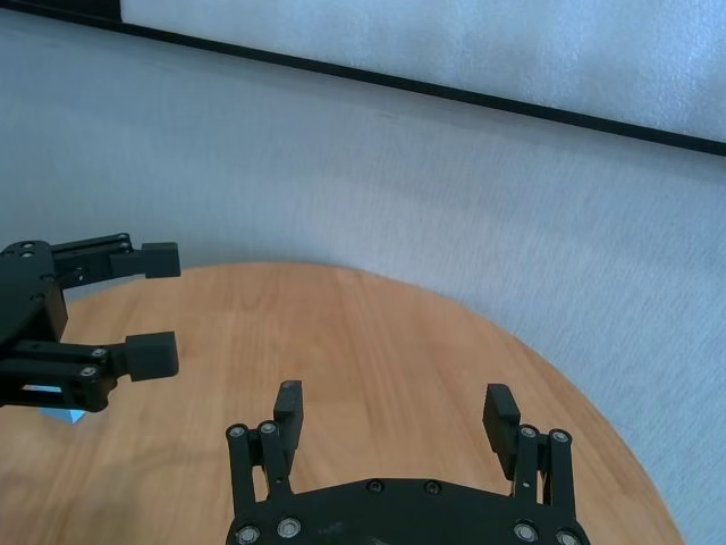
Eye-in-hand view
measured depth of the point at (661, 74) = 0.391 meters
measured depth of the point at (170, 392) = 0.382 meters
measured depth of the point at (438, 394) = 0.424 meters
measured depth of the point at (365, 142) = 0.529 meters
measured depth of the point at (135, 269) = 0.236 meters
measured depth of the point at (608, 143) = 0.448 meters
